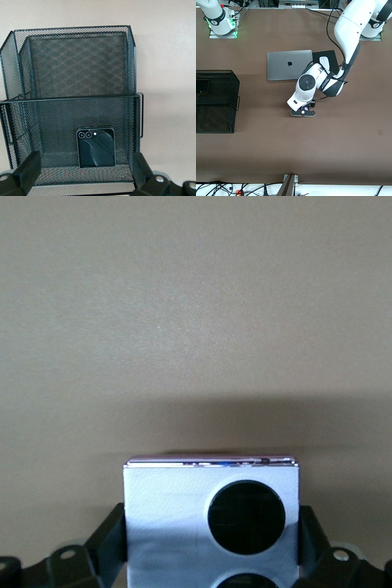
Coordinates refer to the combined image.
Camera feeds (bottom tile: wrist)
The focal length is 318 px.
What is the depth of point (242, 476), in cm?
13.1
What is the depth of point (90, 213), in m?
0.157
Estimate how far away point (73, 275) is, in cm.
16.0
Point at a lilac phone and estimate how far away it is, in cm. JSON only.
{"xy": [211, 518], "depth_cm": 13.0}
